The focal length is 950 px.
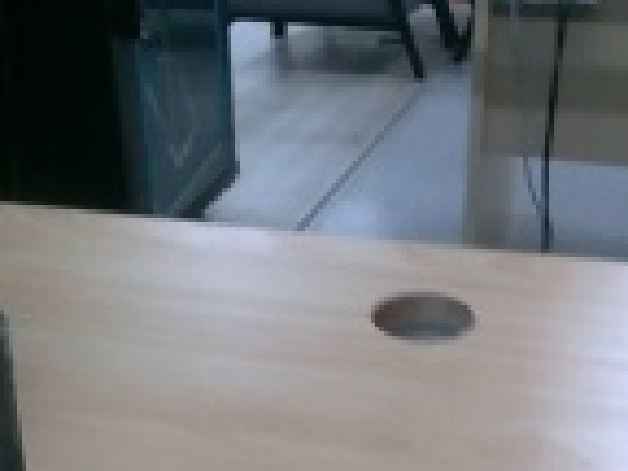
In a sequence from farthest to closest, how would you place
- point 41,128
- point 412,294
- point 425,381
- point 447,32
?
point 447,32
point 41,128
point 412,294
point 425,381

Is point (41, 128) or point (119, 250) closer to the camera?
point (119, 250)

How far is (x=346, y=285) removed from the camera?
1.601ft

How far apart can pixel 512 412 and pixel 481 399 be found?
0.59 inches

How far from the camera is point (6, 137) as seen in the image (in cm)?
161.9

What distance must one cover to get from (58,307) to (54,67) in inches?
49.67

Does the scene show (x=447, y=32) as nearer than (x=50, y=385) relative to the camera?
No

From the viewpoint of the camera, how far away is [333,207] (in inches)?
91.72

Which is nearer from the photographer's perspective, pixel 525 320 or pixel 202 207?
pixel 525 320

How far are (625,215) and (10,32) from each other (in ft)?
4.641

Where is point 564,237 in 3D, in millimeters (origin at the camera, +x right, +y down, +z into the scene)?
(568, 6, 2120)

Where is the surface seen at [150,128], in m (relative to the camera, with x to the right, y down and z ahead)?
(-0.315, -0.205, 1.884)

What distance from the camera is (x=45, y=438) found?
371 mm

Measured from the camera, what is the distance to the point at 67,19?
162.0 centimetres

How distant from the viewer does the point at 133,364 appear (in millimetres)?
420

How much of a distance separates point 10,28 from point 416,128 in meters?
1.512

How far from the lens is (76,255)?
0.530 metres

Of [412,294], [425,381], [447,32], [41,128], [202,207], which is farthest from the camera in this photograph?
[447,32]

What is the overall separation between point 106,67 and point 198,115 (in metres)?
0.551

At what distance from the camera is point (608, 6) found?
5.036ft

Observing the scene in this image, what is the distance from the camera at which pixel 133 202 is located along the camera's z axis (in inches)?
69.35

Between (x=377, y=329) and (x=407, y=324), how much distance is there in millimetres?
15

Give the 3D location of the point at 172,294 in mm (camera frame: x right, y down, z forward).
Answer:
(-71, 30, 482)
